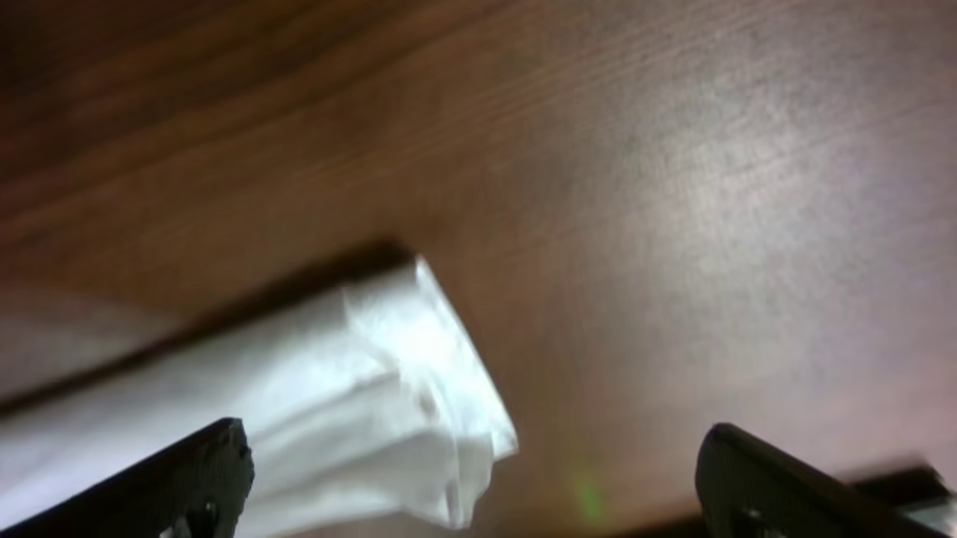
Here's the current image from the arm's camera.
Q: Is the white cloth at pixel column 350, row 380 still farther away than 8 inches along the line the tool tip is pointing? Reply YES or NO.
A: NO
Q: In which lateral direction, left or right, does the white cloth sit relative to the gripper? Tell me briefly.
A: The white cloth? left.
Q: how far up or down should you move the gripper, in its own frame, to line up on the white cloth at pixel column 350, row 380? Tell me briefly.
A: The gripper should go 2.2 inches down.
